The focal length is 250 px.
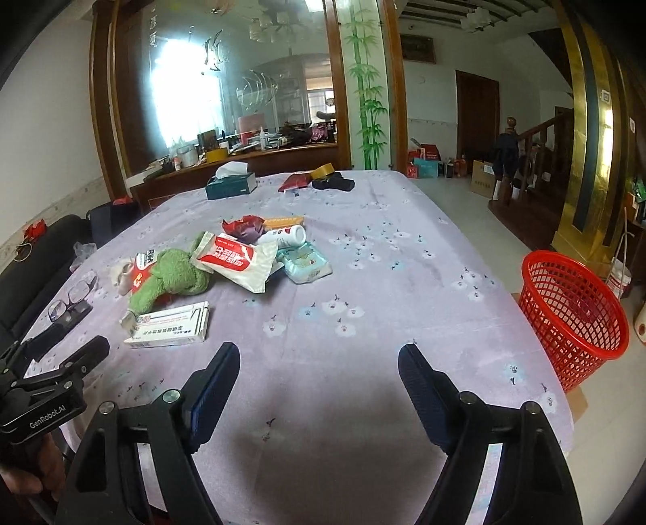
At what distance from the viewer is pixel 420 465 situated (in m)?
0.117

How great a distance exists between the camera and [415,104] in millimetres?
3301

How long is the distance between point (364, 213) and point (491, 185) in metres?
3.280

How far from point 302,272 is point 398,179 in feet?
1.797

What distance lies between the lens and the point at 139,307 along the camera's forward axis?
10.35 inches

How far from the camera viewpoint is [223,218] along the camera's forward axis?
1.793ft

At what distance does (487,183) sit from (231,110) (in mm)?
3240

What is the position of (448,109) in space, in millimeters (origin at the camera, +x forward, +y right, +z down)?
(3235, 2351, -3056)

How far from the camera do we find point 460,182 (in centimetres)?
337.8

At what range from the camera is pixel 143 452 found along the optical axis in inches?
4.92

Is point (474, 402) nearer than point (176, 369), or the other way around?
point (474, 402)

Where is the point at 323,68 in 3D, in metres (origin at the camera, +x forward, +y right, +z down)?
(0.826, 0.024, -0.959)

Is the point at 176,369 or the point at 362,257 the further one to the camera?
the point at 362,257

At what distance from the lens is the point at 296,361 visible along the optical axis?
20.9cm

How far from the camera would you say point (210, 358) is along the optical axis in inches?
8.63

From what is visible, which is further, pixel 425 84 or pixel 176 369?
pixel 425 84

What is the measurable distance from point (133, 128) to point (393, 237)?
162.7 centimetres

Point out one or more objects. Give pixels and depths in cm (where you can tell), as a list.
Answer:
- red mesh basket (573,315)
- green towel (174,277): 26.5 cm
- white medicine box (169,325): 24.2 cm
- white bottle (286,236): 34.2 cm
- tissue box (232,181): 67.0 cm
